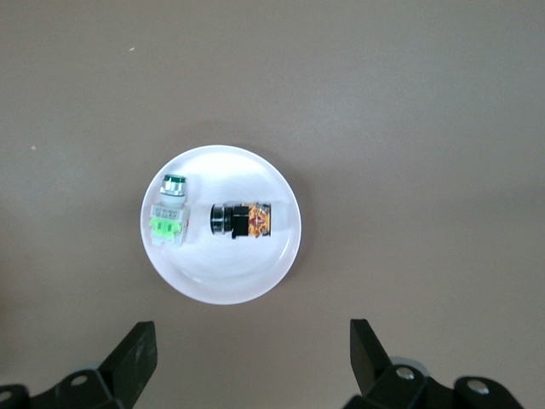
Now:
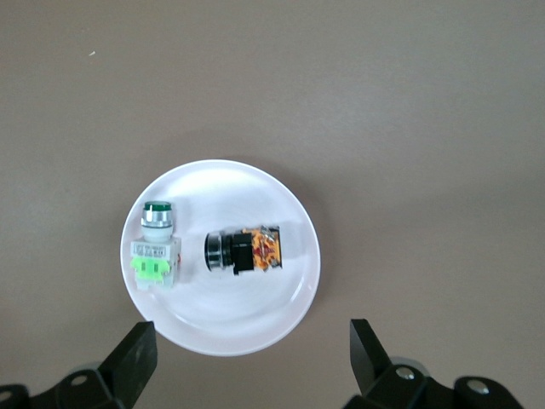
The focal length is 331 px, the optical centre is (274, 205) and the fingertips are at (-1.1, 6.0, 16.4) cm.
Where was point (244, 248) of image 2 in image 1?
[241, 218]
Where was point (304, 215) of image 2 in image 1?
[292, 196]
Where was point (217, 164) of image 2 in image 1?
[225, 149]
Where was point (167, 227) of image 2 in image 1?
[181, 196]
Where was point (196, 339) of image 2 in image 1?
[195, 289]
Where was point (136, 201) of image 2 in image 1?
[157, 174]
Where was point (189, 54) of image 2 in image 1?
[210, 56]
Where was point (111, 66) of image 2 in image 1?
[146, 60]
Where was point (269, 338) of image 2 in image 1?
[256, 292]
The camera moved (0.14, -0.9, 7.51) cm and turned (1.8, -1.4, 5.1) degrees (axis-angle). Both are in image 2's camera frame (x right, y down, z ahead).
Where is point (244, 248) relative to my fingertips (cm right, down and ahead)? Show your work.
In image 1: (241, 218)
Lens distortion: small
Without the rotation = (241, 218) rotated by (-1.8, 1.4, -5.1) degrees = (251, 231)
Shift in y = 231 - 248 = -17 px
Pixels from centre = 231 - 205 = 26 px
Depth = (focal length · move down - pixels from centre · move ahead) / shift = (331 · (-0.9) - 26 · 7.51) / (-17) = (-297.9 - 195.26) / (-17) = -493.16 / (-17) = 29.0 cm
Right of the camera = (x - centre x) · depth / focal length = (244 - 274) · 29.0 / 331 = -2.6 cm
Down from the camera = (y - centre y) · depth / focal length = (248 - 205) · 29.0 / 331 = 3.8 cm
From the fingertips = (right, down, depth) - fingertips = (-2.6, 3.8, 29.0) - (-1.1, 6.0, 16.4) = (-1.5, -2.2, 12.6) cm
Between the fingers? no
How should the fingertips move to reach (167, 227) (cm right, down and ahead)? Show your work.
In image 1: (181, 196)
Lens distortion: small
Without the rotation = (181, 196) rotated by (-1.8, 1.4, -5.1) degrees = (190, 214)
Shift in x = 190 - 167 = 23 px
Pixels from centre = 190 - 274 = -84 px
Depth = (focal length · move right - pixels from centre · move ahead) / shift = (331 · 0.14 - (-84) · 7.51) / 23 = (46.34 - (-630.84)) / 23 = 677.18 / 23 = 29.4 cm
Right of the camera = (x - centre x) · depth / focal length = (167 - 274) · 29.4 / 331 = -9.5 cm
Down from the camera = (y - centre y) · depth / focal length = (227 - 205) · 29.4 / 331 = 2.0 cm
From the fingertips = (right, down, depth) - fingertips = (-9.5, 2.0, 29.4) - (-1.1, 6.0, 16.4) = (-8.4, -4.0, 13.0) cm
Between the fingers? no
